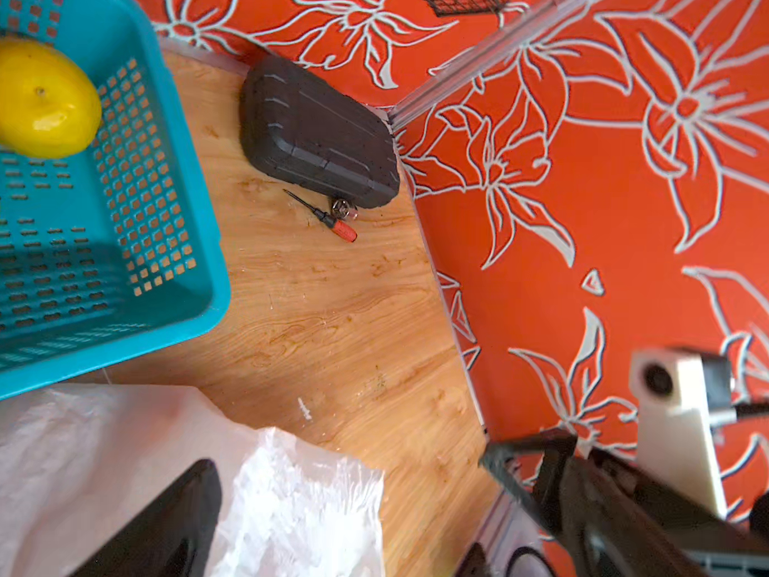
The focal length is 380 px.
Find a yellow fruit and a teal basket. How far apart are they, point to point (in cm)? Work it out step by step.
Yellow fruit: pixel (25, 94), depth ≈ 25.2 cm
Teal basket: pixel (95, 280), depth ≈ 31.0 cm
Gap across the image ≈ 11.9 cm
Depth gap = 31.0 - 25.2 = 5.8 cm
Distance = √(gap across the image² + depth gap²) = √(11.9² + 5.8²) = 13.2 cm
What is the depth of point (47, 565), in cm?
16.9
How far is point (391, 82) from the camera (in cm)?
71.8
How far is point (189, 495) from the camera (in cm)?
8.2
